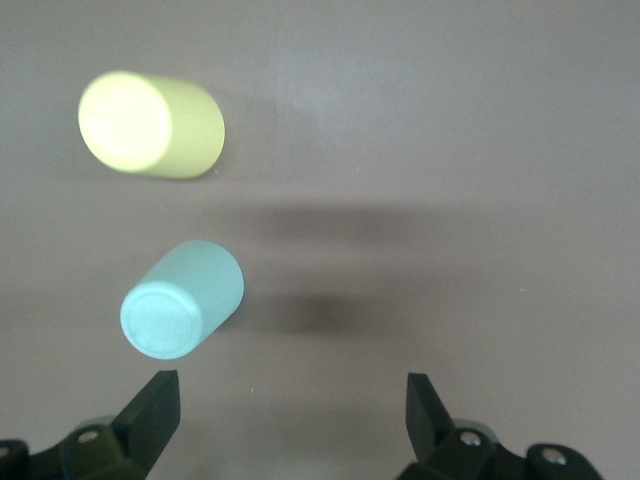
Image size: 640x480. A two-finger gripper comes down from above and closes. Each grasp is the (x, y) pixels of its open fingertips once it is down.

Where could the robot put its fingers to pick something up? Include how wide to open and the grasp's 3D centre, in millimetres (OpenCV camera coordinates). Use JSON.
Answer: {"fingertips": [[141, 259], [224, 338]], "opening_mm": 82, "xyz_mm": [-101, 42, 281]}

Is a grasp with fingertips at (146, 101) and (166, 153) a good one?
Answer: No

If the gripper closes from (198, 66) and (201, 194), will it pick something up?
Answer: No

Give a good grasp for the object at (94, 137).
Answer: [[154, 189], [157, 61]]

